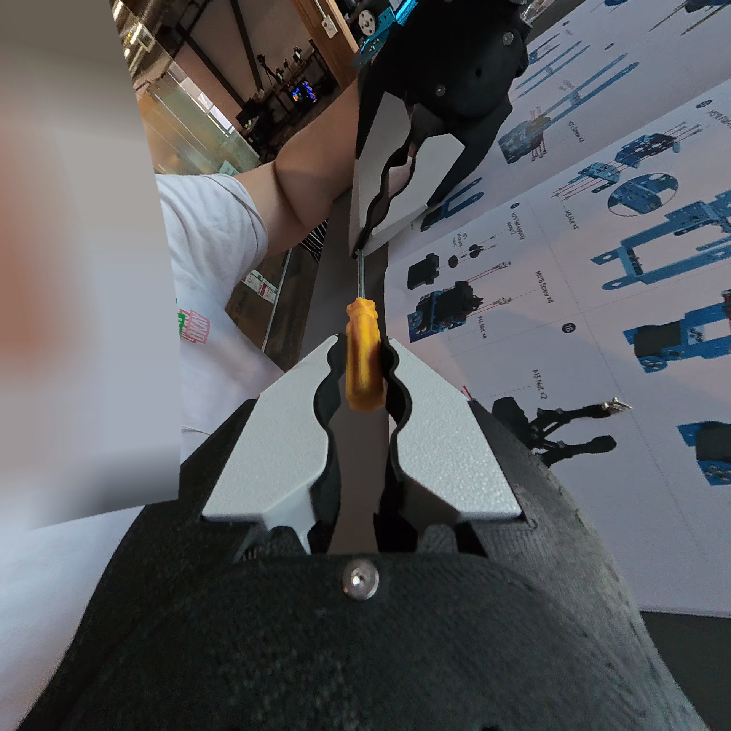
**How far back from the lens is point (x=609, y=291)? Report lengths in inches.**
5.2

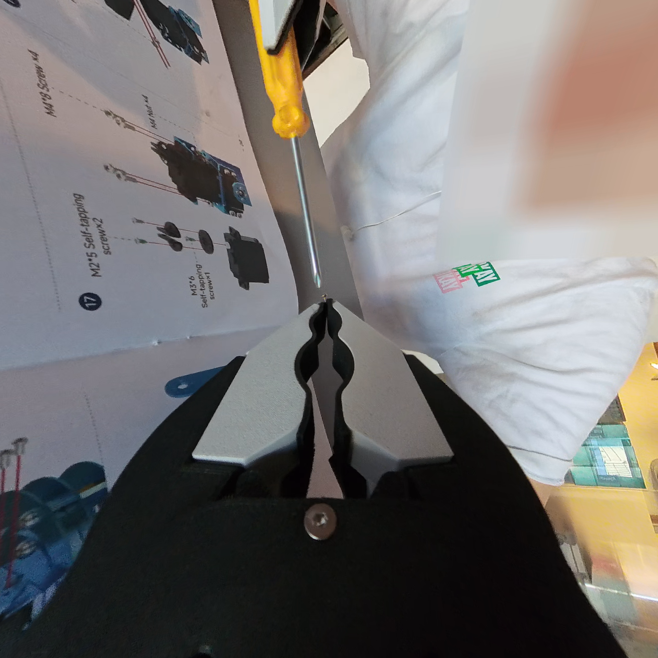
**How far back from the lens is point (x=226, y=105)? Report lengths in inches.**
6.0

